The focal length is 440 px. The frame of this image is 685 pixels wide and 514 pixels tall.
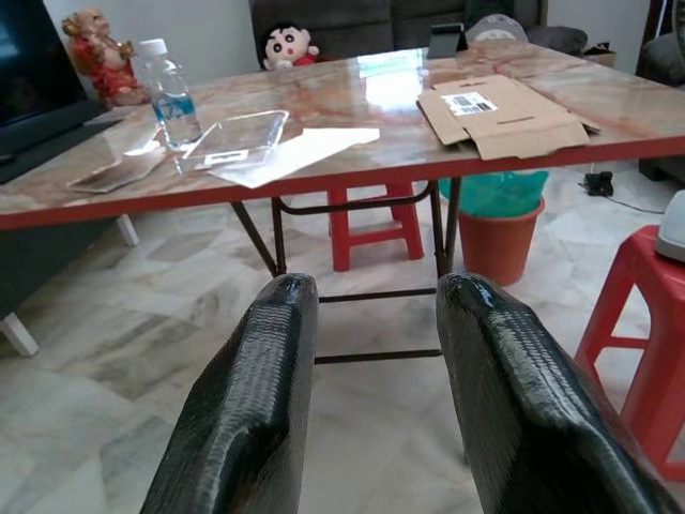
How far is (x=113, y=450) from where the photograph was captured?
3.389 feet

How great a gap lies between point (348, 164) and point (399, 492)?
2.292 ft

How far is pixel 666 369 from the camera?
632mm

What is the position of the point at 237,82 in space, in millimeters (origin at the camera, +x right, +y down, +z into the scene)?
(-252, -406, 1021)

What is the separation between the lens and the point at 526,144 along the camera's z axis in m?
0.412

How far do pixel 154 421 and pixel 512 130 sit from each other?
1.069 m

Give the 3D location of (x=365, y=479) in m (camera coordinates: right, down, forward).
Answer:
(0.043, 0.454, 0.883)

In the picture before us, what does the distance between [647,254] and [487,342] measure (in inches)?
31.18

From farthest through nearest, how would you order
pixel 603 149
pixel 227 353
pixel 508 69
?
pixel 508 69, pixel 603 149, pixel 227 353

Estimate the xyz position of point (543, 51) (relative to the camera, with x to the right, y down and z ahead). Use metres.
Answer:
(0.384, -0.395, 0.838)

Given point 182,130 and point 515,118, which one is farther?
point 182,130

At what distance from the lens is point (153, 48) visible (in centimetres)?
52.1

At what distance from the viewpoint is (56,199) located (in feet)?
1.572

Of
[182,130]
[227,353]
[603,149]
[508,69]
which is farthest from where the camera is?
[508,69]

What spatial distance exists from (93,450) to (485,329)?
4.083 ft

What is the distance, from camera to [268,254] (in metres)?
0.947

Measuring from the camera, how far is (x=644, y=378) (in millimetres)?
672

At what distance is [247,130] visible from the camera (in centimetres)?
58.4

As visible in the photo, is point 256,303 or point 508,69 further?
point 508,69

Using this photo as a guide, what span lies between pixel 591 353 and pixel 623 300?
158 millimetres

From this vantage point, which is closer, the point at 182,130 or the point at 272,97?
the point at 182,130

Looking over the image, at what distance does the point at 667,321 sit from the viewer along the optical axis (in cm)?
62.7

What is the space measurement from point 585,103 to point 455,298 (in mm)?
540
